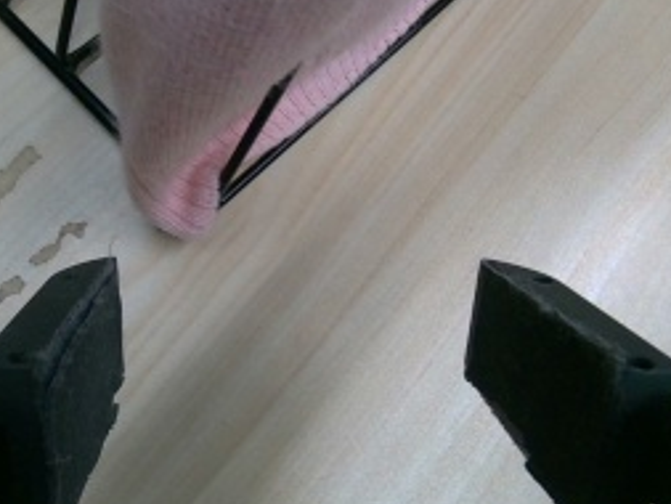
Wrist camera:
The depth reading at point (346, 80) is 18.4 centimeters.
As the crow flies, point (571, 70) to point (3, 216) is 18.7 centimeters.
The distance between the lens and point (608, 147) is 20.2 centimeters.
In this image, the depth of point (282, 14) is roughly 8.4 centimeters.
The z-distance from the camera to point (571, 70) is 20.7 centimeters.
